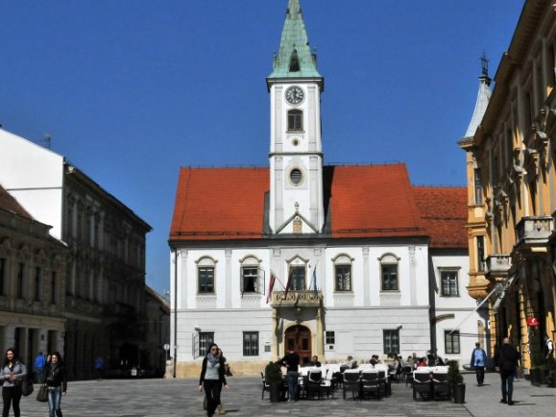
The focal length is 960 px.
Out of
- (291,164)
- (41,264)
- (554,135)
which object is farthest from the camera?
(291,164)

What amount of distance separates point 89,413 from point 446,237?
42.6 meters

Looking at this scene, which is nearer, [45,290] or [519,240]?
[519,240]

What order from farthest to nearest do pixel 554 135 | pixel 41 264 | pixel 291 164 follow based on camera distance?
1. pixel 291 164
2. pixel 41 264
3. pixel 554 135

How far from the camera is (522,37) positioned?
3548 centimetres

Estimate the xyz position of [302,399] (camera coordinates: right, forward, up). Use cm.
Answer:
(78, 3002, -594)

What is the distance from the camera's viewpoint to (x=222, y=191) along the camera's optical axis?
66627 mm

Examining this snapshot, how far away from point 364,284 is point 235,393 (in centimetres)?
2700

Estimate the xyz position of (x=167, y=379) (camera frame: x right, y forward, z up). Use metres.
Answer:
(-6.68, 58.30, -10.32)

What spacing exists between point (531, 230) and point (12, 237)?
27.8 m

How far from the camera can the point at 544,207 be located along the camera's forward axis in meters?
33.9

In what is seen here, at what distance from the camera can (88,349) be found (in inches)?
2466

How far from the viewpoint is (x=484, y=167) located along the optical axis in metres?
51.8

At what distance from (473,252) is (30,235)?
24173 millimetres

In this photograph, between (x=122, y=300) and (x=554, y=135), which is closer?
(x=554, y=135)

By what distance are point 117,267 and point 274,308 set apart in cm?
1560

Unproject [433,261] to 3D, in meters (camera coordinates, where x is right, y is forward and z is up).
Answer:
(10.32, 63.74, -3.54)

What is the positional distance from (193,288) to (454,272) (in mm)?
17256

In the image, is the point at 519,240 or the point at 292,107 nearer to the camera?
the point at 519,240

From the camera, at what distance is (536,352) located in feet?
120

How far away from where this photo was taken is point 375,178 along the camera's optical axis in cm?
6721

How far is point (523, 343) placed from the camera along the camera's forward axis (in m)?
40.5

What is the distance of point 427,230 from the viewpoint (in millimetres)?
64747
